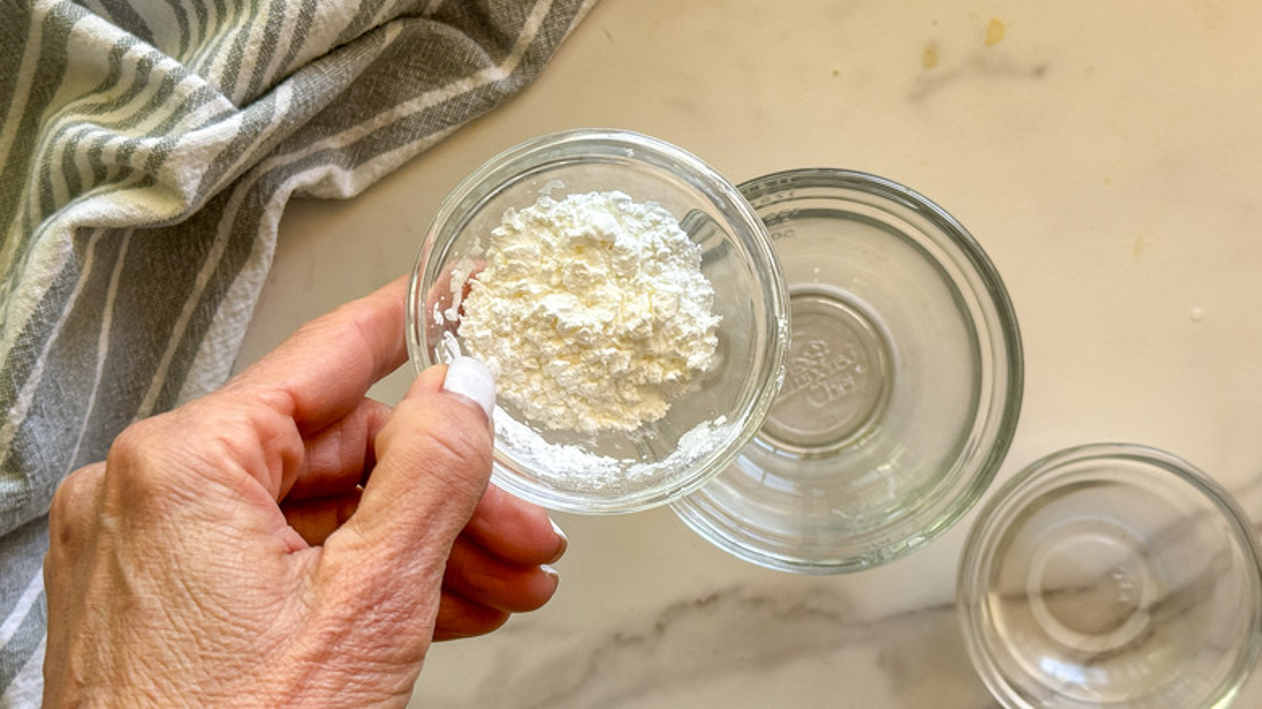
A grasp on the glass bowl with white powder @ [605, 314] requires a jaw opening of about 9 cm.
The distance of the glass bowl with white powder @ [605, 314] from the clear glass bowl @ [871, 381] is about 10 cm.
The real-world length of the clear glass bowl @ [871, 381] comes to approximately 10 cm.
